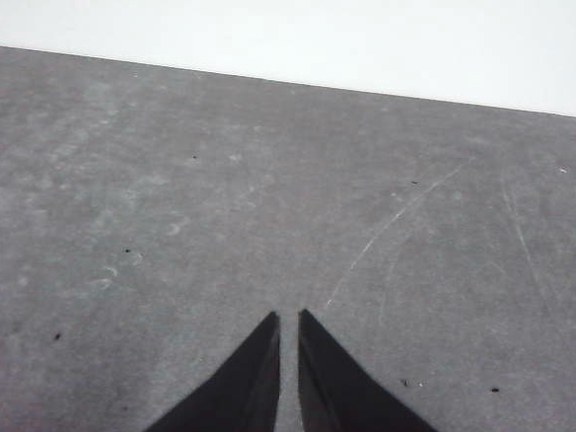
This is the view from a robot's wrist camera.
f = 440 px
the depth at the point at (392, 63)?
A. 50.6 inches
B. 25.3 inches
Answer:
B
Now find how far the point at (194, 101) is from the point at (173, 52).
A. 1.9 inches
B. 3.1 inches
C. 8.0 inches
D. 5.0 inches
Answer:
D
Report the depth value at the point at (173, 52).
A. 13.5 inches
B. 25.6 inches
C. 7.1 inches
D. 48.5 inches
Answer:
B
